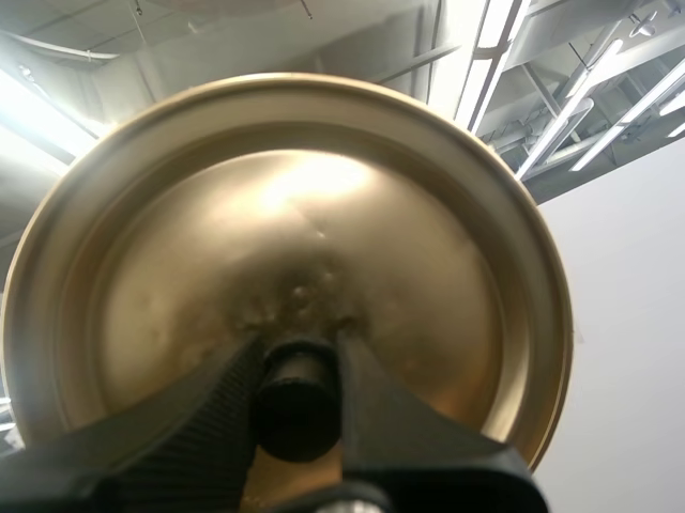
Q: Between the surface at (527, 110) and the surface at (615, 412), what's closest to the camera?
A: Should be the surface at (615, 412).
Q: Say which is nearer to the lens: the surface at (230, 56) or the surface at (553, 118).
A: Looks like the surface at (230, 56).
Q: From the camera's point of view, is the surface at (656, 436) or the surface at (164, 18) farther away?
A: I'd go with the surface at (164, 18).
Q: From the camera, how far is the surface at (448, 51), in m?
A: Approximately 2.02 meters.
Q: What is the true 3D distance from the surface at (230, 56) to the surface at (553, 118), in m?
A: Approximately 2.85 meters.
